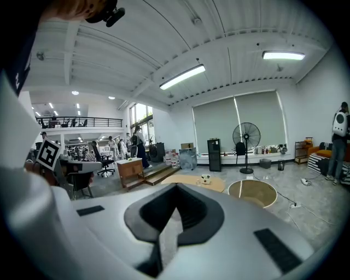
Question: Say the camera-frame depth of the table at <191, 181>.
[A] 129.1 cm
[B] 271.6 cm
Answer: A

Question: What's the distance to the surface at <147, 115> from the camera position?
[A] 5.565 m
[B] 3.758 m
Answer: A

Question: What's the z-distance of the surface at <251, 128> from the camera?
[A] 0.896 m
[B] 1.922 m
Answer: B

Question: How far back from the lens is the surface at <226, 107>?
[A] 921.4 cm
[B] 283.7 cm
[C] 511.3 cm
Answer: B

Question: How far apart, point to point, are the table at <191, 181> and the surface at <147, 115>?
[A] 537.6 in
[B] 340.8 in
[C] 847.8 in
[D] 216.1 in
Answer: D

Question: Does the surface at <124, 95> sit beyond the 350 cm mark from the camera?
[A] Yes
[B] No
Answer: B

